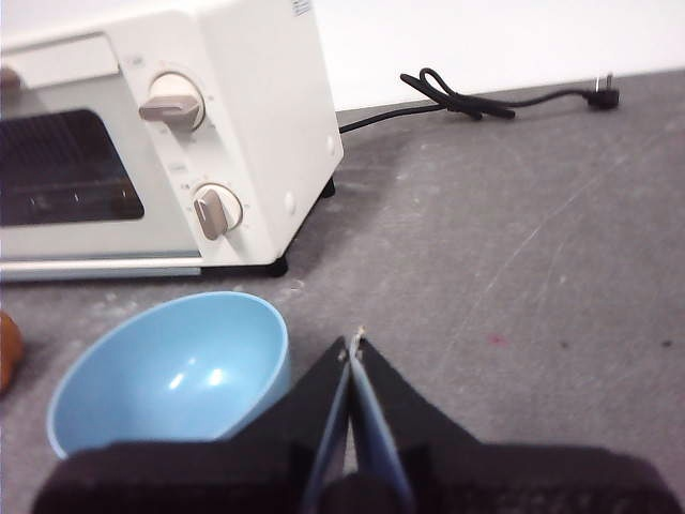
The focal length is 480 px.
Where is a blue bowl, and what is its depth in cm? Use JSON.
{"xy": [198, 364], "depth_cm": 30.7}
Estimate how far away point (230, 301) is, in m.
0.296
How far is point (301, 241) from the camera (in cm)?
44.6
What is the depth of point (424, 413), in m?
0.089
